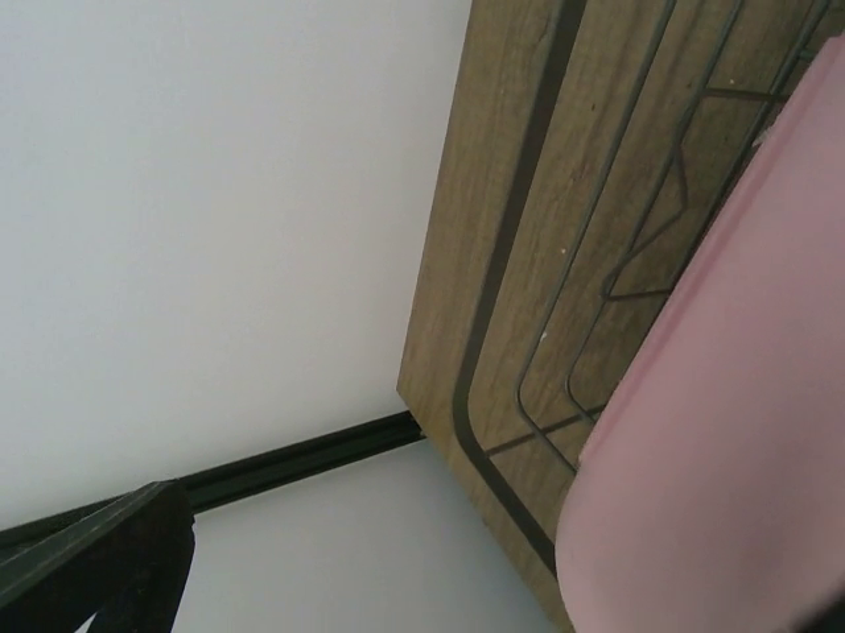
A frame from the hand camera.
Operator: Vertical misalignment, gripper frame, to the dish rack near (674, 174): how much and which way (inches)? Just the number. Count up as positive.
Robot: 1.2
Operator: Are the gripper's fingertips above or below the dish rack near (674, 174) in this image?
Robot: below
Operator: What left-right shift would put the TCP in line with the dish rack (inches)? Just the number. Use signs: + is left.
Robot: -4.8
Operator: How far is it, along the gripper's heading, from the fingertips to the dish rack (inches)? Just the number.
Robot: 7.6
